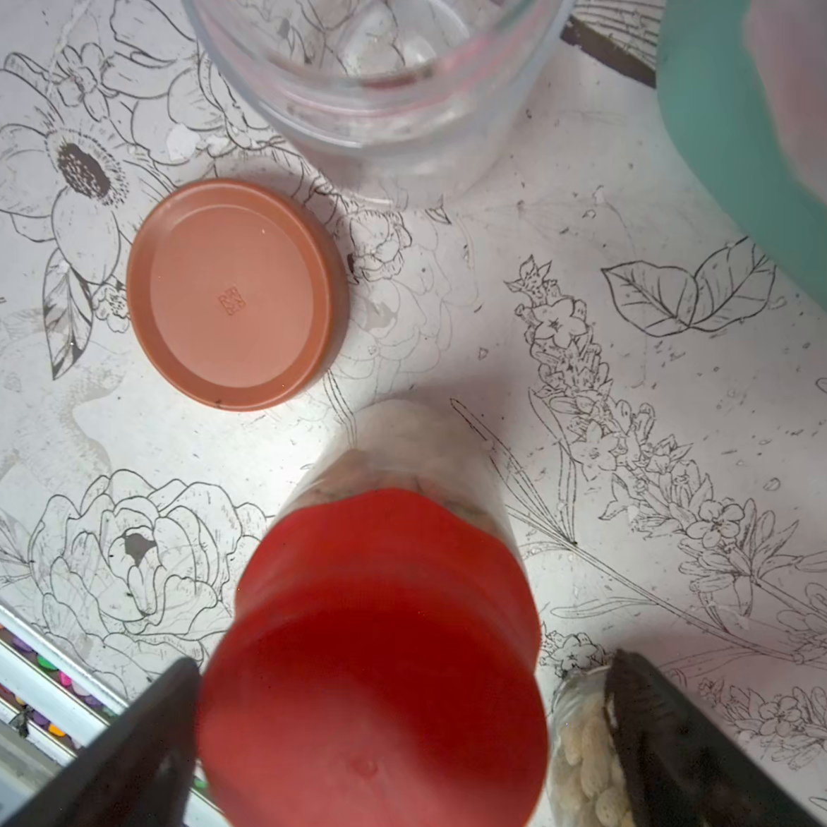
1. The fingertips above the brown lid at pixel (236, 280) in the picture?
No
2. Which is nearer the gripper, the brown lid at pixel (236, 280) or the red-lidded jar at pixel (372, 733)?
The red-lidded jar
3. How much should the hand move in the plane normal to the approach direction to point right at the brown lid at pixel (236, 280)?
6.5 cm left and 5.0 cm up
